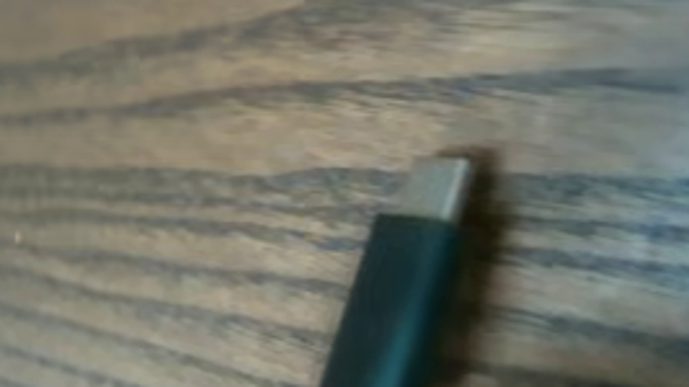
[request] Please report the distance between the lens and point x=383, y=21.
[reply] I'd say 100 mm.
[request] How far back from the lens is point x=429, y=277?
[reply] Point x=429, y=277 sits about 93 mm away.
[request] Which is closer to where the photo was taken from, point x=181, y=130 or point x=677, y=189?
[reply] Point x=677, y=189 is closer to the camera.
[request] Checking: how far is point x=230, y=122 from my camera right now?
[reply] About 116 mm from the camera.
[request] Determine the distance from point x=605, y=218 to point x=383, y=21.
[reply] roughly 34 mm
